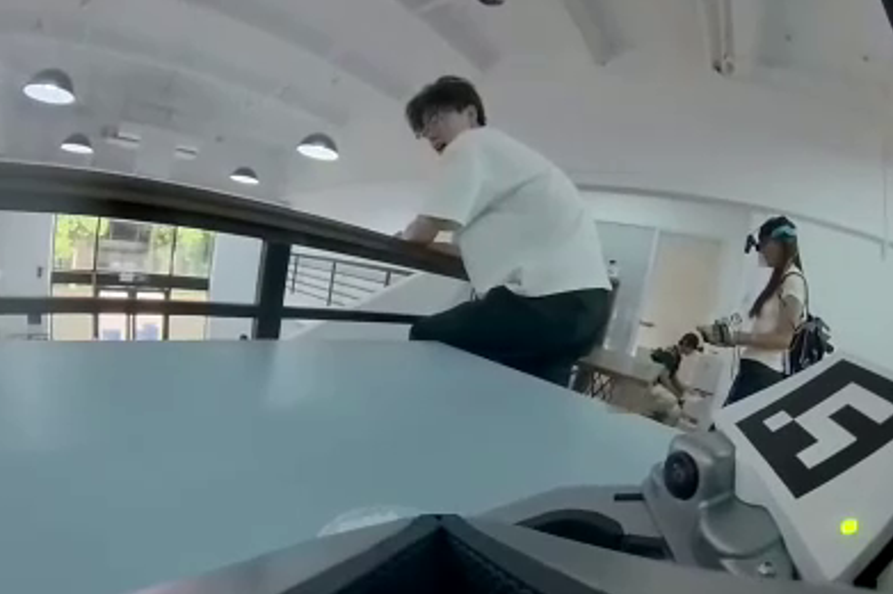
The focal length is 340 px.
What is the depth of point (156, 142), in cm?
418.1
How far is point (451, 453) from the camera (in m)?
0.380
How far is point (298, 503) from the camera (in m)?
0.246
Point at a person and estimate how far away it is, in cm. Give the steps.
Pixel: (503, 227)
Opposite edges: (407, 227), (597, 233)
Size in the image = sqrt((597 - 407)^2 + (233 - 227)^2) = 190 px
True size: about 56.9 cm
Distance from the camera = focal length * true size / size in the image = 340 * 56.9 / 190 = 101.8 cm
